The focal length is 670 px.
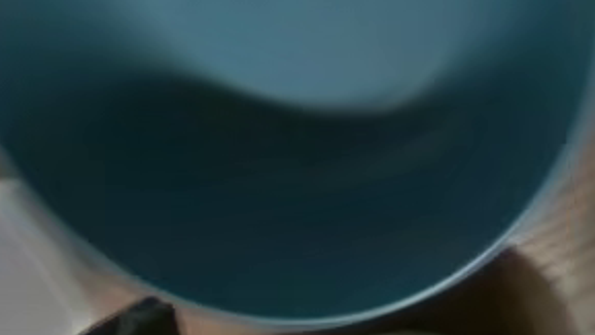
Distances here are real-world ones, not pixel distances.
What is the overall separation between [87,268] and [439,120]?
14.7 cm

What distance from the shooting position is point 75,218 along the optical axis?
0.200 m

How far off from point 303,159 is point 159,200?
4.7cm

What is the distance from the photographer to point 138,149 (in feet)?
0.737

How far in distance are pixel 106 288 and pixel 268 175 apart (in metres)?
0.090

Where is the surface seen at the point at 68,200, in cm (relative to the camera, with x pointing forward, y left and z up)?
(20.2, 6.2, -0.9)

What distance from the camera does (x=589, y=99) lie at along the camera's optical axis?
157mm

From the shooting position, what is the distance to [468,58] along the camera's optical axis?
0.673 feet

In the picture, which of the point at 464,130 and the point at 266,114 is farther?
the point at 266,114

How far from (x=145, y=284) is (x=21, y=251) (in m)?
0.107

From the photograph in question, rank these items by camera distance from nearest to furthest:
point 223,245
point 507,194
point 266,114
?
point 507,194 → point 223,245 → point 266,114

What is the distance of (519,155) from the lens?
180 millimetres

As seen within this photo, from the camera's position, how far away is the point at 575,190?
21.0 centimetres

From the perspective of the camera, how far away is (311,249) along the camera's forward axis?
20.3 centimetres

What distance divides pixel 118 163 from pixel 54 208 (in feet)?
0.086

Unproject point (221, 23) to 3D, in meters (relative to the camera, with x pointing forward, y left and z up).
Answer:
(0.227, 0.024, 0.048)

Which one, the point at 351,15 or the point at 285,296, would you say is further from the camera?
the point at 351,15

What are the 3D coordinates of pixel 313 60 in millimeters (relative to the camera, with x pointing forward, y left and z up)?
(222, -6, 35)

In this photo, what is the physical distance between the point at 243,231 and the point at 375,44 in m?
0.072

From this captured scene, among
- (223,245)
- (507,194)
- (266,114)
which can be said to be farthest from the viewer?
(266,114)

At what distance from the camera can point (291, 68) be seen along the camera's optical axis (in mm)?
225

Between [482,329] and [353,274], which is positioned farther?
[482,329]

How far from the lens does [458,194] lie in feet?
0.639
